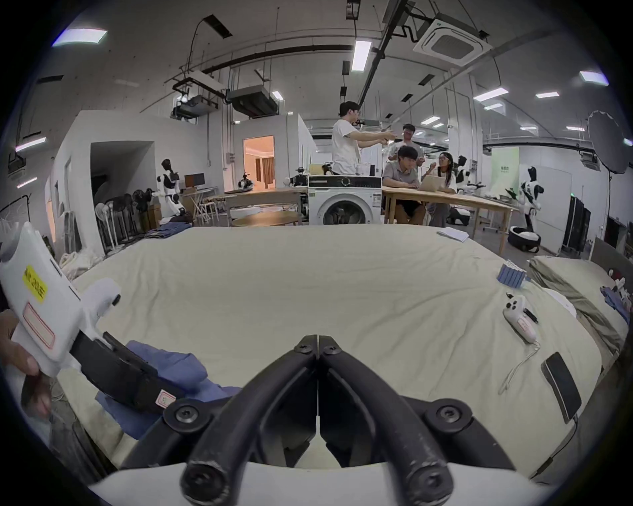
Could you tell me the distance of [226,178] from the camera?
17.919 ft

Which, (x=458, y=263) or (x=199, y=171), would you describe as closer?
(x=458, y=263)

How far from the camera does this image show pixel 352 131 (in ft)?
5.617

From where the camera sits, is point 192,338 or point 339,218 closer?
point 192,338

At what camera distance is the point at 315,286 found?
0.447 m

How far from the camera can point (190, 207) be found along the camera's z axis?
13.020 ft

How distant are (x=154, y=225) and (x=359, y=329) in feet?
17.276

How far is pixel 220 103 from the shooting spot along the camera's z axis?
4323 mm

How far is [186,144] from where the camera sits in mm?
4179

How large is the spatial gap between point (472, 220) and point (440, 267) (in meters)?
4.467

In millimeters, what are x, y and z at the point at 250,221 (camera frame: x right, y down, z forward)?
(-674, -322, 1838)

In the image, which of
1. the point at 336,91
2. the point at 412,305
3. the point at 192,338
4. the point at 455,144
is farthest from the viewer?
the point at 336,91

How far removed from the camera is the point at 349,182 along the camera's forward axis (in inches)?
53.92

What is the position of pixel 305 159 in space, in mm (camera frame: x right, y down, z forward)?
(-431, -3542, 6616)

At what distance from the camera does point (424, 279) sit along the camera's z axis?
453 mm

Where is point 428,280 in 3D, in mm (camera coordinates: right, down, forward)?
(300, 74, 446)

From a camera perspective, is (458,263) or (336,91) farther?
(336,91)

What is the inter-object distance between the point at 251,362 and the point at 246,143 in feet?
23.586

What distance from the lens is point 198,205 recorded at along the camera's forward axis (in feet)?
13.321

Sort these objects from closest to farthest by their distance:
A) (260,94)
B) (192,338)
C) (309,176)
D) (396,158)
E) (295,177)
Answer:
(192,338), (309,176), (396,158), (295,177), (260,94)

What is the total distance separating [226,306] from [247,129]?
694.0cm

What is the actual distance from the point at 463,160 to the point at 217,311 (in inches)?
185.28

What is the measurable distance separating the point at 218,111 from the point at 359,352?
7.069 meters
